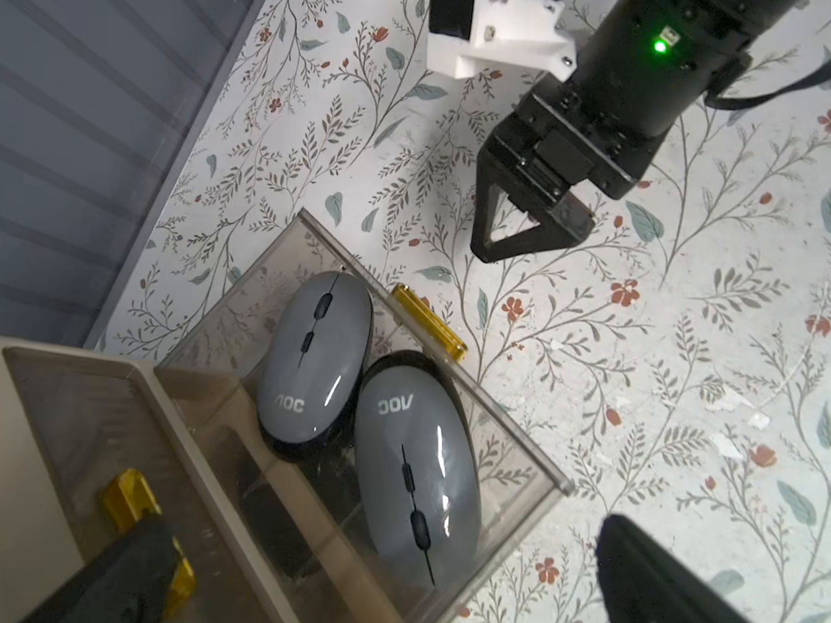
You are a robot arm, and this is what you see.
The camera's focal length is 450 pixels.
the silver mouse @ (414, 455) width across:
5.9 centimeters
